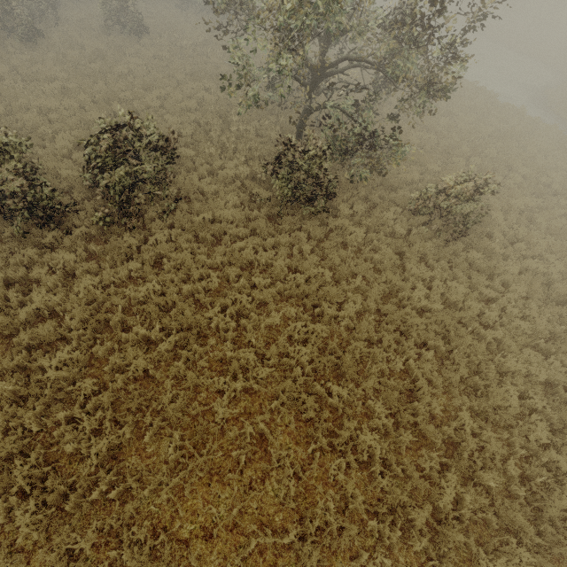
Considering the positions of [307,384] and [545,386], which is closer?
[307,384]

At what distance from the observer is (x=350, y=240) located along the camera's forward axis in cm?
1009

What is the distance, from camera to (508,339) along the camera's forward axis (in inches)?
328

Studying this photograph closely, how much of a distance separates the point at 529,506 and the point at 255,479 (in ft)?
19.5

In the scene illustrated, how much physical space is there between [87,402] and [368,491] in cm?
619

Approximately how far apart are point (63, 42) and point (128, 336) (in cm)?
2154

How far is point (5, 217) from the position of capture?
800cm

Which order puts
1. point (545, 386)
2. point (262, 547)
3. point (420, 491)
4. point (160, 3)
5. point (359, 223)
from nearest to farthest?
1. point (262, 547)
2. point (420, 491)
3. point (545, 386)
4. point (359, 223)
5. point (160, 3)

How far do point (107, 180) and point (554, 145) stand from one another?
2475 cm

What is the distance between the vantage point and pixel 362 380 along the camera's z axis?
693cm

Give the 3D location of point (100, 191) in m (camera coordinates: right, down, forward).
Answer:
(-5.93, -2.97, 9.20)

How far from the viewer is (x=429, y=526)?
18.5 ft

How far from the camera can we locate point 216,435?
18.2ft

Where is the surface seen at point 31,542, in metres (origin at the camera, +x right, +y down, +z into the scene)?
(-4.20, 4.31, 4.72)

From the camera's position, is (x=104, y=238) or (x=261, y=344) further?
(x=104, y=238)

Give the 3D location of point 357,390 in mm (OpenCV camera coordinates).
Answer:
(1826, 2634, 6996)

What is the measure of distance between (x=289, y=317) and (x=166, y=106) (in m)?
12.5

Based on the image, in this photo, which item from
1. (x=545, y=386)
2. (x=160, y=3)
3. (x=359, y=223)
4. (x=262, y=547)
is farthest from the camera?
(x=160, y=3)

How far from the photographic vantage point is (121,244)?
8086mm

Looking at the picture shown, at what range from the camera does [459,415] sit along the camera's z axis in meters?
7.01

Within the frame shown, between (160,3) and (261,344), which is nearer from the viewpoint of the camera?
(261,344)

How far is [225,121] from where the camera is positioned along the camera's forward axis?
1374 centimetres

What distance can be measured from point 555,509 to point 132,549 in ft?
25.9
